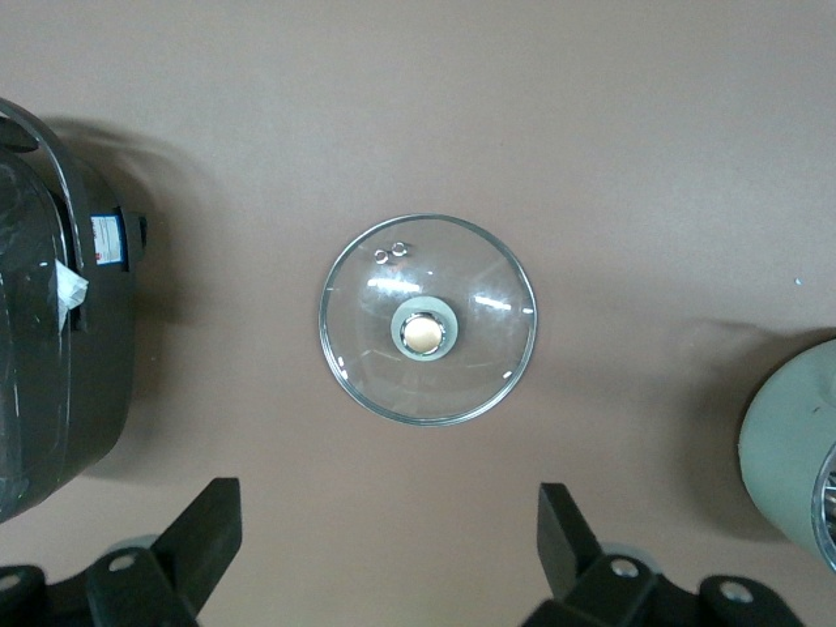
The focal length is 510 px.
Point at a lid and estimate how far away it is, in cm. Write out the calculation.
Pixel: (427, 310)
Endpoints: (320, 319), (536, 319)
Size in pixels = 536 - 320 = 216 px
Real size: about 24.1 cm
Distance = focal length * real size / size in pixels = 510 * 24.1 / 216 = 56.9 cm
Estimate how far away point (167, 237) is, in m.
0.564
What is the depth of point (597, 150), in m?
0.525
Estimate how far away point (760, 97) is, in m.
0.507
